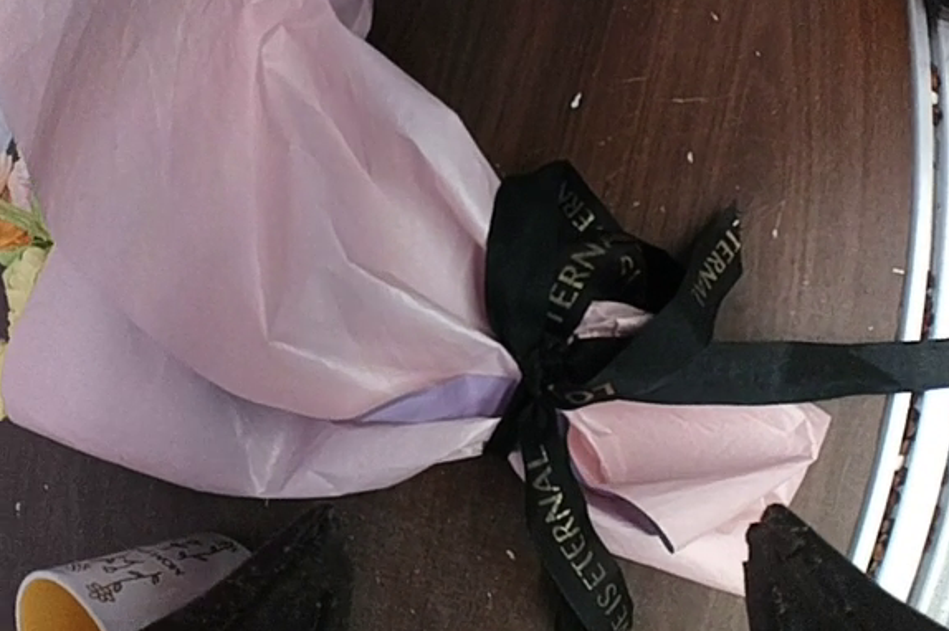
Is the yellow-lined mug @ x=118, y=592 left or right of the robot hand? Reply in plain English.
Left, judging by the image.

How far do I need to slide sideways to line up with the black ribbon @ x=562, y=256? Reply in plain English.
From here, 0.005 metres to the right.

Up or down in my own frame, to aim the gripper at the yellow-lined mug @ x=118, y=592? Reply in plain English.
You'd move down.

